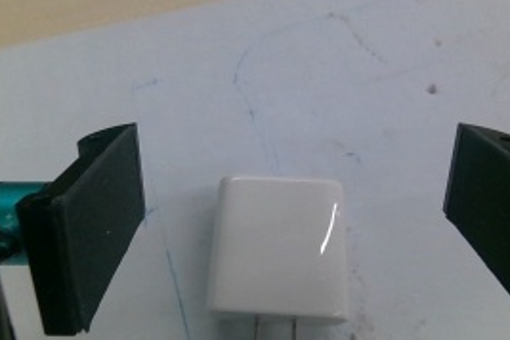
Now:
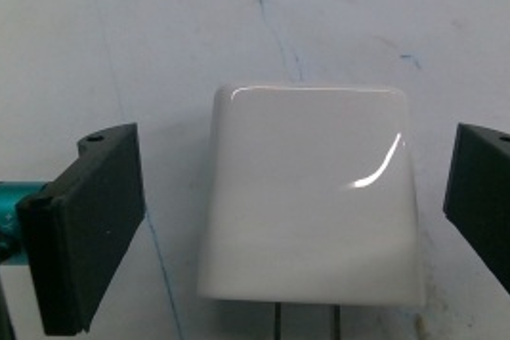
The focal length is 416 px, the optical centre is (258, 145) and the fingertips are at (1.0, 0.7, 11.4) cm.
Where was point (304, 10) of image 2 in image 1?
[282, 120]
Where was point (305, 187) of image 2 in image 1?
[275, 242]
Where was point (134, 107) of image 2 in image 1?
[161, 184]
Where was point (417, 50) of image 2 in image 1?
[358, 149]
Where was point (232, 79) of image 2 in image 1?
[231, 168]
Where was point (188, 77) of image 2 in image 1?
[200, 164]
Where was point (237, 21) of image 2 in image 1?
[235, 126]
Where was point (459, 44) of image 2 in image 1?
[387, 146]
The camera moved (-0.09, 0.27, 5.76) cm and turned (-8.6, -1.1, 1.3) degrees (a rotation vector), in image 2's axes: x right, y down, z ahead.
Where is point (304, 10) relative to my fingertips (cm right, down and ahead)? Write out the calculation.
In image 1: (282, 120)
Lens distortion: small
Corrected for the turn = (282, 120) rotated by (8.6, 1.1, -1.3) degrees = (289, 56)
Shift in y = 56 - 10 = 46 px
Pixels from centre = 56 - 145 = -89 px
Depth = (focal length × move down - pixels from centre × move ahead) / shift = (416 × 0.27 - (-89) × 5.76) / 46 = (112.32 - (-512.64)) / 46 = 624.96 / 46 = 13.6 cm
Right of the camera = (x - centre x) × depth / focal length = (304 - 258) × 13.6 / 416 = 1.5 cm
Down from the camera = (y - centre y) × depth / focal length = (10 - 145) × 13.6 / 416 = -4.4 cm
Offset = (right, down, depth) - fingertips = (1.5, -4.4, 13.6) - (1.0, 0.7, 11.4) = (0.5, -5.1, 2.2) cm
Would closing now pinch that exact spot? no
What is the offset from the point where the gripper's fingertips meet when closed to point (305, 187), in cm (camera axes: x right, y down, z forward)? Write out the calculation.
In image 1: (275, 242)
Lens distortion: small
Corrected for the turn = (275, 242) rotated by (8.6, 1.1, -1.3) degrees = (284, 178)
Shift in x = 284 - 305 = -21 px
Pixels from centre = 284 - 258 = 26 px
Depth = (focal length × move right - pixels from centre × move ahead) / shift = (416 × (-0.09) - 26 × 5.76) / (-21) = (-37.44 - 149.76) / (-21) = -187.2 / (-21) = 8.9 cm
Right of the camera = (x - centre x) × depth / focal length = (305 - 258) × 8.9 / 416 = 1.0 cm
Down from the camera = (y - centre y) × depth / focal length = (187 - 145) × 8.9 / 416 = 0.9 cm
Offset = (right, down, depth) - fingertips = (1.0, 0.9, 8.9) - (1.0, 0.7, 11.4) = (0.0, 0.2, -2.5) cm
Would closing now pinch that exact spot? yes
